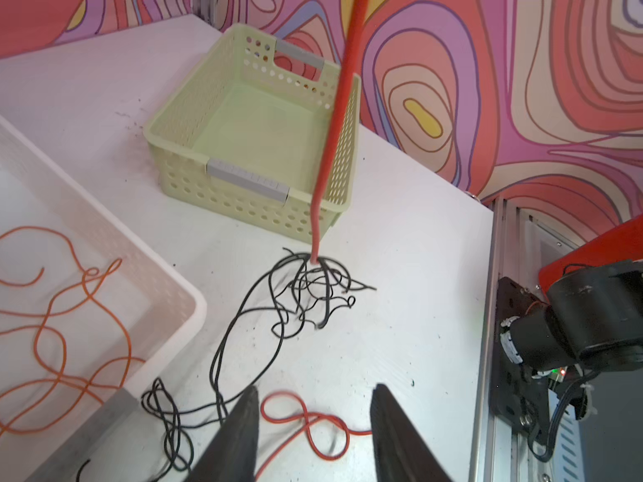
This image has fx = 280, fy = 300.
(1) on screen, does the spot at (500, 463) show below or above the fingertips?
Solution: In the photo, the spot at (500, 463) is below the fingertips.
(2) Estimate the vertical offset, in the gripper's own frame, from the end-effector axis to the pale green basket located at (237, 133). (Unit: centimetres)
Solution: Just 3.9 cm up.
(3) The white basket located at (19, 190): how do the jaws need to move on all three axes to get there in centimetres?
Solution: Shift 28.5 cm left, 1.0 cm up and 20.5 cm forward.
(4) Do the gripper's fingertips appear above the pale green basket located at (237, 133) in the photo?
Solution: No.
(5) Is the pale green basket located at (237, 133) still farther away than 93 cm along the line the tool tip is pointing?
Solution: no
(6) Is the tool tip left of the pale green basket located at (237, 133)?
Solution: no
